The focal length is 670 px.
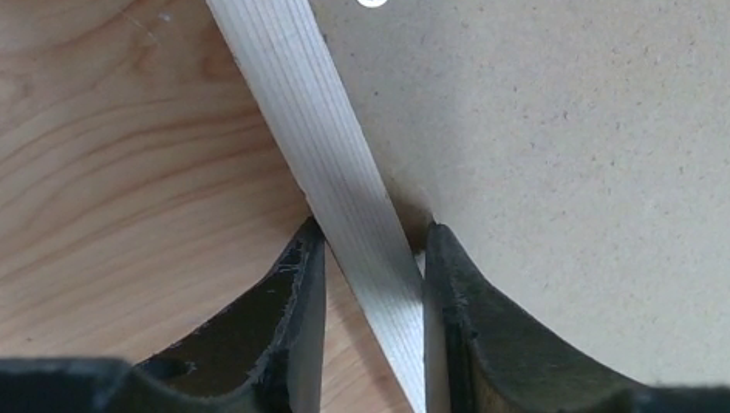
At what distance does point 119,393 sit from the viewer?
0.119 feet

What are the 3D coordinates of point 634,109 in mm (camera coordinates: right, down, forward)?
(65, -24, 159)

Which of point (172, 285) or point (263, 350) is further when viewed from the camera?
point (172, 285)

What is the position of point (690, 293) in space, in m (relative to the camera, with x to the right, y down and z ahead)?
(0.097, 0.025, 0.197)

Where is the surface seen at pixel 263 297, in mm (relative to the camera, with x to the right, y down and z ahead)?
(-15, 13, 100)

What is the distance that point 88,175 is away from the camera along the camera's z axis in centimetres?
13.1

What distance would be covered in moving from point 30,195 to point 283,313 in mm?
65

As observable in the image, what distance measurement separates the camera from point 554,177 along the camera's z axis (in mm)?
163

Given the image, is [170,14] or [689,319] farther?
[689,319]

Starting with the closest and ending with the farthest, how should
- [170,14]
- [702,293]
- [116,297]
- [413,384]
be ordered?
[170,14], [116,297], [413,384], [702,293]

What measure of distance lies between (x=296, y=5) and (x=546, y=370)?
0.077 metres

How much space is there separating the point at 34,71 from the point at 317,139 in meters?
0.052

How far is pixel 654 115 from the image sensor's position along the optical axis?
0.161 metres

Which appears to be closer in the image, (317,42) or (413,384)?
(317,42)

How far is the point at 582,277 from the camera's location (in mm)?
183

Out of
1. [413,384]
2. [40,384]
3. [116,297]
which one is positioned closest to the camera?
[40,384]

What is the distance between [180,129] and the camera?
132 mm

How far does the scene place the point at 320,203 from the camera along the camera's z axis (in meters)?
0.140

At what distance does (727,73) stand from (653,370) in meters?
0.098

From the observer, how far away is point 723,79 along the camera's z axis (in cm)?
16.0

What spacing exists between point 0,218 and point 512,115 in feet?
0.354

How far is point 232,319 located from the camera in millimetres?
93

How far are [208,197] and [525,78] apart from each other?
0.074 m
